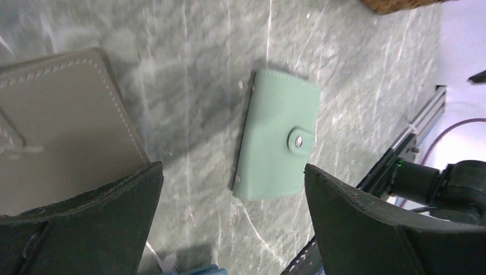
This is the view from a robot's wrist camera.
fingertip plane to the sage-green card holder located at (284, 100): 71 mm
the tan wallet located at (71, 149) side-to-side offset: 73 mm to the left
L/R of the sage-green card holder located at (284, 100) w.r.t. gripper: right
